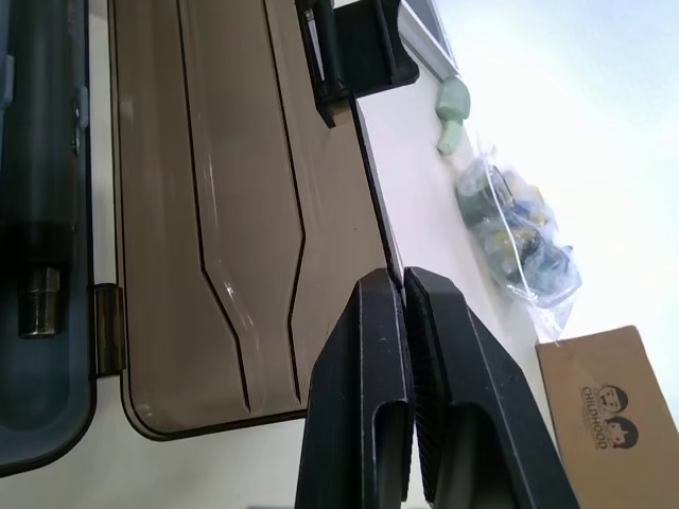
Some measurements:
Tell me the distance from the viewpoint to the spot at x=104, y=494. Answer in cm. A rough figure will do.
12 cm
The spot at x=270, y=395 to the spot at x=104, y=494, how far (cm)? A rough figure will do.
6 cm
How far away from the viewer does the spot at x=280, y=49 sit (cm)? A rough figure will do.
13 cm
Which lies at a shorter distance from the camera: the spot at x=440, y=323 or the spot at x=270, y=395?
The spot at x=440, y=323
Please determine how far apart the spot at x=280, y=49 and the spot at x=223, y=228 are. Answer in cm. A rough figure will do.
6 cm
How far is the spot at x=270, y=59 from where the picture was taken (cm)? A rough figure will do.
13 cm
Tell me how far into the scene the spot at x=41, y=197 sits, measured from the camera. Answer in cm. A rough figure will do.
13 cm
